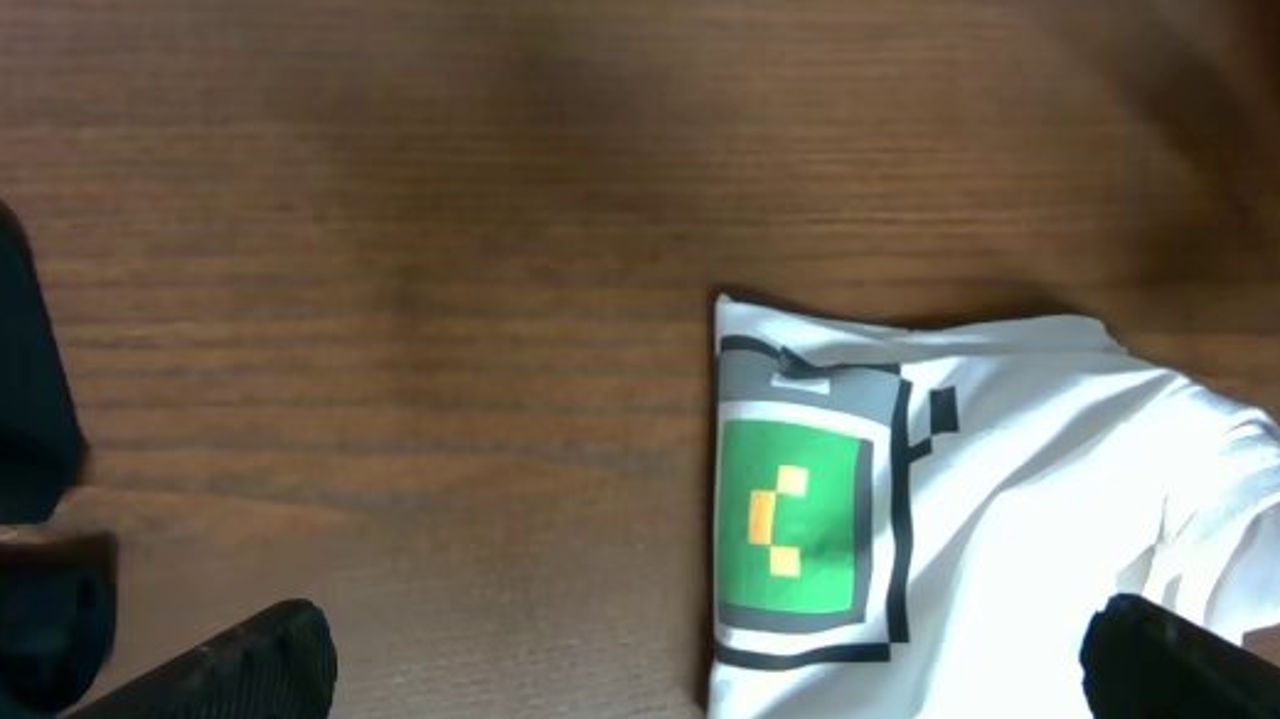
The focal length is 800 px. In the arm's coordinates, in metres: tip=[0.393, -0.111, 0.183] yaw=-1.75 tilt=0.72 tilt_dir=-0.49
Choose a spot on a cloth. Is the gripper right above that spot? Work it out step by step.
Cloth: pixel (983, 476)
Spot straight below the gripper: (563, 571)
Error right in the picture ≈ 0.118 m
Error up in the picture ≈ 0.031 m
Picture right, in the arm's axes = (cos(yaw), sin(yaw)) = (cos(-1.75), sin(-1.75)) = (-0.178, -0.984)
Picture up, in the arm's axes = (-sin(yaw), cos(yaw)) = (0.984, -0.178)
Move = error right × picture right + error up × picture up = 0.118 × (-0.178, -0.984) + 0.031 × (0.984, -0.178) = (0.010, -0.122) m
Target = tip + move = (0.393, -0.111) + (0.010, -0.122) = (0.403, -0.233) m
Distance to move = √(0.010² + (-0.122)²) = 0.122 m
Lined up (within 0.02 m)? 0.122 ≥ 0.02, so no
